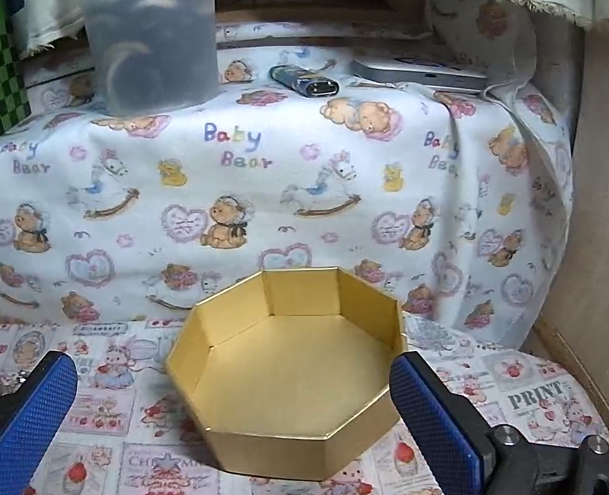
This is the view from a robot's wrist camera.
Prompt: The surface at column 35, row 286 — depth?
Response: I'd say 22 centimeters.

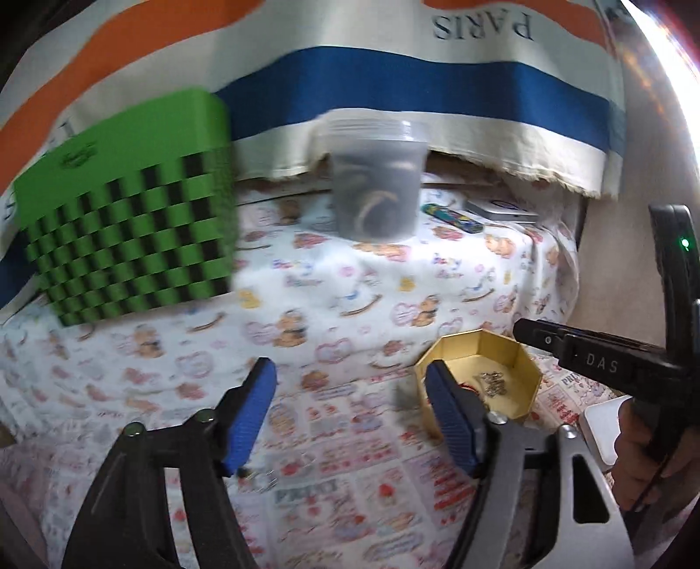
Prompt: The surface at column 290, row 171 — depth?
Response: I'd say 20 centimeters.

